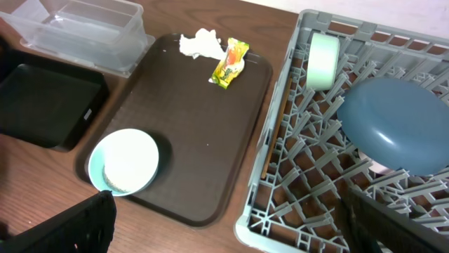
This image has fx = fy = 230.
Q1. The rack @ (295, 204): how far in front of the fingers, along the direction the hand points?
A1. 0.228 metres

Q2. Estimate how far the rack @ (295, 204) sits to the left or right of the gripper tips.
A2. right by 0.123 metres

